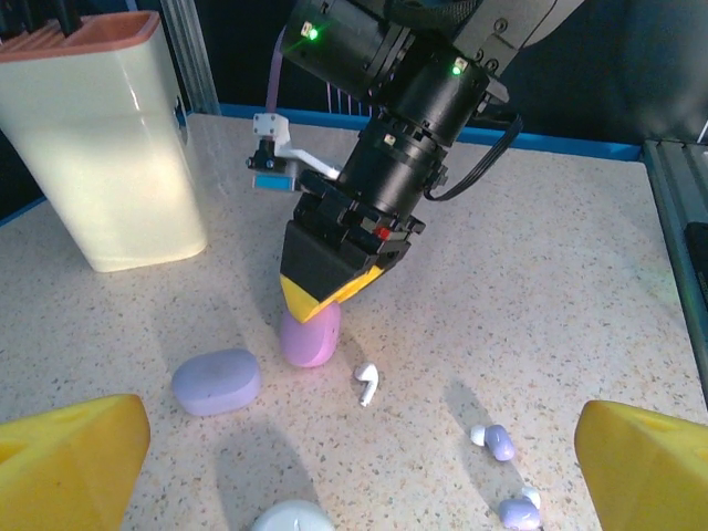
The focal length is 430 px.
Input: State how much farther from the camera the pink case seen at column 310, row 339 is than the spot at column 479, row 71. Answer in a sentence.
Output: The depth gap between the spot at column 479, row 71 and the farther pink case seen at column 310, row 339 is 6.2 cm.
Input: State how much farther from the camera the spot at column 202, row 64 is than the spot at column 403, row 153. Answer in a sentence.
Output: The depth gap between the spot at column 403, row 153 and the farther spot at column 202, row 64 is 49.4 cm.
Input: State how much farther from the camera the spot at column 628, row 190 is than the spot at column 220, row 357. Answer in a sentence.
Output: The depth gap between the spot at column 220, row 357 and the farther spot at column 628, row 190 is 18.6 cm.
Input: I want to know how far the spot at column 342, row 412 is from the camera. Answer in a sentence.
Output: Relative to the camera, the spot at column 342, row 412 sits at a depth of 29.6 cm.
Input: i need the depth for the spot at column 558, row 407
Answer in a sentence.
Output: Measured from the camera, the spot at column 558, row 407 is 29.0 cm away.
